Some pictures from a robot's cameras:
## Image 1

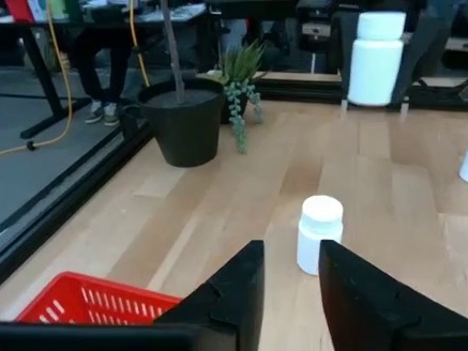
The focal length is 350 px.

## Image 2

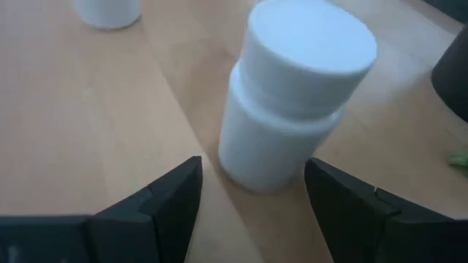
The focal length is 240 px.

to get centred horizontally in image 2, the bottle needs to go right.
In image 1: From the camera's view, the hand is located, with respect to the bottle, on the left.
